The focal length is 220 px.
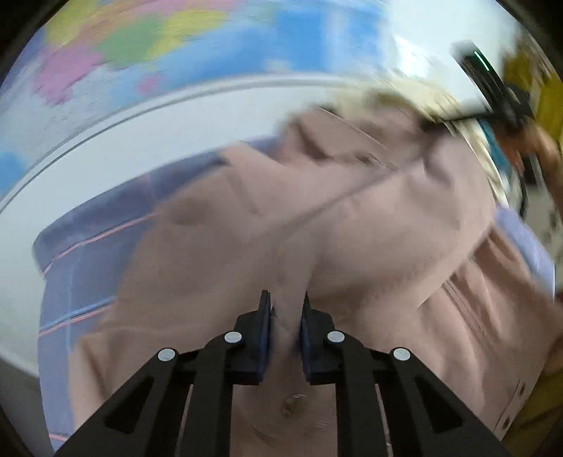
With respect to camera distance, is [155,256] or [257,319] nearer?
[257,319]

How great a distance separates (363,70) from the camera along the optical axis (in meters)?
0.29

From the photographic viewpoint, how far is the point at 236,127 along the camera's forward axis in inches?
11.95

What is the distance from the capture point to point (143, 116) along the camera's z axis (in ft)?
0.74

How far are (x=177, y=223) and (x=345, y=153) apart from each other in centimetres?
23.1

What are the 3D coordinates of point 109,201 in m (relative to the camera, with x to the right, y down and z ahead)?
(-0.269, -0.060, 0.258)

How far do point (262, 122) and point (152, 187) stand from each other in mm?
204

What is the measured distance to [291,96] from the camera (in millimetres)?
301

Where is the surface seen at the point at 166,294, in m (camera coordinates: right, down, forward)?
(-0.097, 0.046, 0.161)

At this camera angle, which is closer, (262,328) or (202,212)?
(262,328)

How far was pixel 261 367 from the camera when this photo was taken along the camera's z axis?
6.7cm

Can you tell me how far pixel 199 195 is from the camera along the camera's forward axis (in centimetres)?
23.4

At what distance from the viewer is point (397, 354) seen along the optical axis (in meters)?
0.06

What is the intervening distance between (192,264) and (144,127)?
0.23 meters

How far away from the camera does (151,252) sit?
19.4 cm

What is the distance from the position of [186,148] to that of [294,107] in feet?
0.62

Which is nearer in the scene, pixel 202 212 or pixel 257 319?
pixel 257 319
